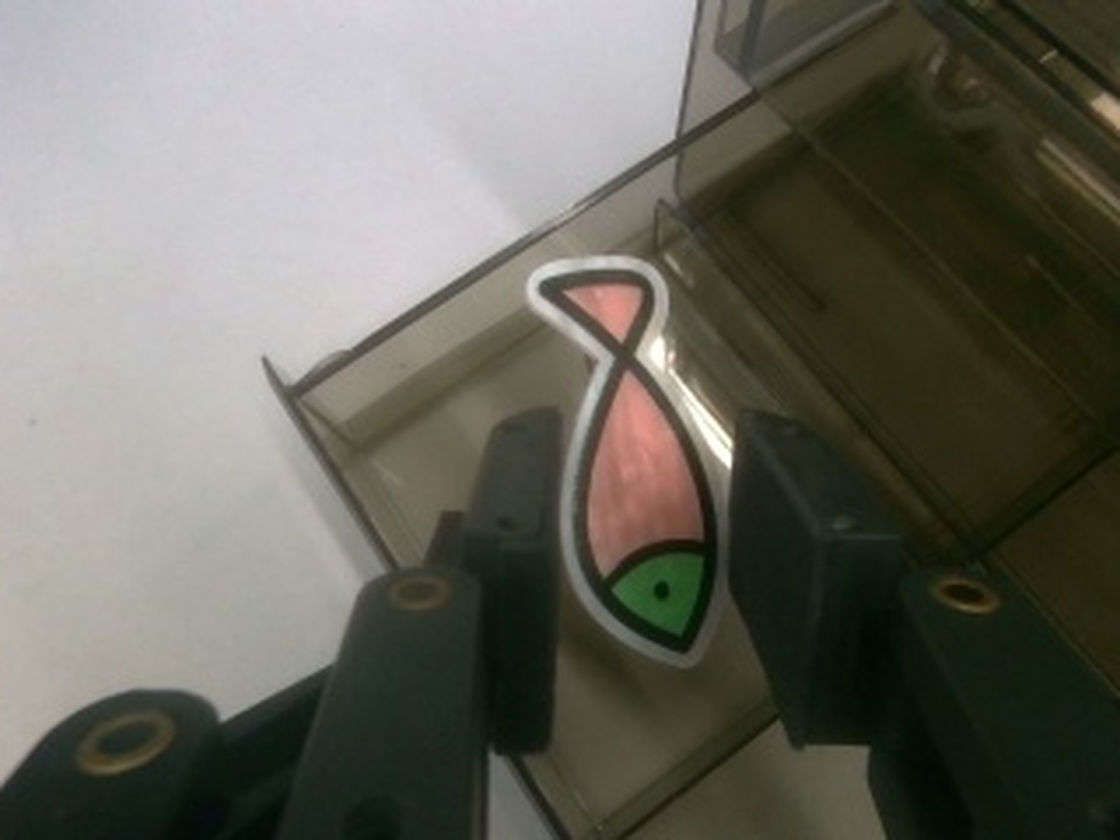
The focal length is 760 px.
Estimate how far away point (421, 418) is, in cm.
13.5
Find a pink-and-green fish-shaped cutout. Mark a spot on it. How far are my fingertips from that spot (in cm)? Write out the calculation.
Where the fingertips would meet: at (636, 464), depth ≈ 11.2 cm
Pink-and-green fish-shaped cutout: at (642, 523), depth ≈ 9.2 cm
Ahead = object depth − fingertip depth = 9.2 − 11.2 = -2.0 cm
Right of the fingertips ≈ -0.1 cm
Down from the fingertips ≈ 0.6 cm
Distance = √(ahead² + right² + down²) = √((-2.0)² + (-0.1)² + 0.6²) = 2.1 cm
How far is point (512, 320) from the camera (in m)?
0.14
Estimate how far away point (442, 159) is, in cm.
15.5
